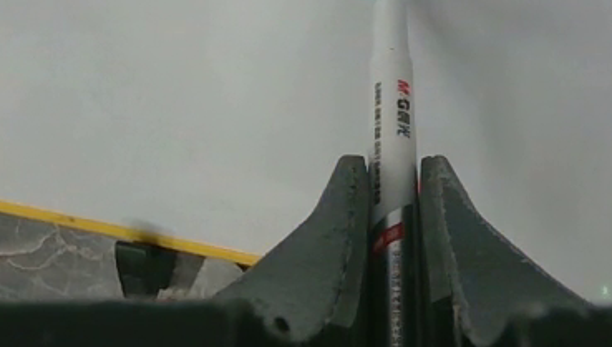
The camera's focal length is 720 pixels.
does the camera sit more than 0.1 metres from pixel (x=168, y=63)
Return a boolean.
True
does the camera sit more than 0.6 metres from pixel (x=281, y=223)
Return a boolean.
False
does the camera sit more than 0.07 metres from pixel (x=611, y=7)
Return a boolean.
True
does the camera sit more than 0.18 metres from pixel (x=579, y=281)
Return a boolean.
True
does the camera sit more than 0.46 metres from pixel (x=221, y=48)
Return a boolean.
False
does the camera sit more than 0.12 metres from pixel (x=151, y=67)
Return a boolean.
True
